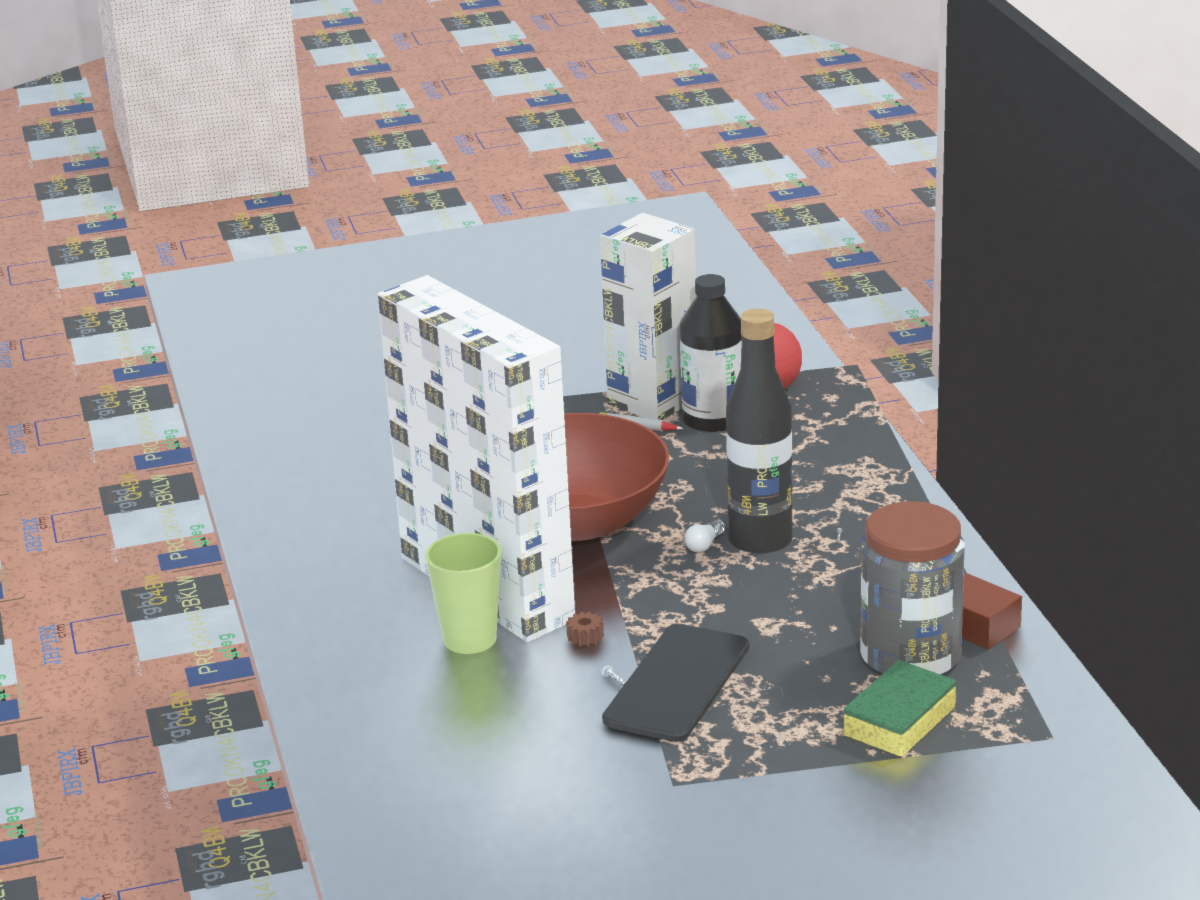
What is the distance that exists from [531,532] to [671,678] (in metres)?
0.175

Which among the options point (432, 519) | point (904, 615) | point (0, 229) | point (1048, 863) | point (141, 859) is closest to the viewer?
point (1048, 863)

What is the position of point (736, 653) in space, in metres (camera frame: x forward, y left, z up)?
(2.264, -0.118, -0.177)

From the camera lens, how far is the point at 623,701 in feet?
7.242

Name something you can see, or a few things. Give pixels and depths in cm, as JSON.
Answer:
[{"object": "jar", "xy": [912, 587], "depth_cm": 217.9}]

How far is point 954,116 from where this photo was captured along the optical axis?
10.455 feet

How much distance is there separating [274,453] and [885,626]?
726 millimetres

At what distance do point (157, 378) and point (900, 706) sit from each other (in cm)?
259.3

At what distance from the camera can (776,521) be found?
2.411 metres

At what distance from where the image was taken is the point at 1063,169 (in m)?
2.892

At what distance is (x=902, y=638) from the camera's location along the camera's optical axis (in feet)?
7.235

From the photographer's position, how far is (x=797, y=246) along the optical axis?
487.7cm

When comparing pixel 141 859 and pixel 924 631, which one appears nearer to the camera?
pixel 924 631

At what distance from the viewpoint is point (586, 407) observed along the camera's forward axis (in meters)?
2.690

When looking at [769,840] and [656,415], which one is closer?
[769,840]

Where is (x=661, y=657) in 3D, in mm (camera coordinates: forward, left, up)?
(2263, -53, -180)

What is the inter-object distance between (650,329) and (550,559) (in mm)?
396

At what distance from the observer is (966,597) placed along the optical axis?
89.79 inches
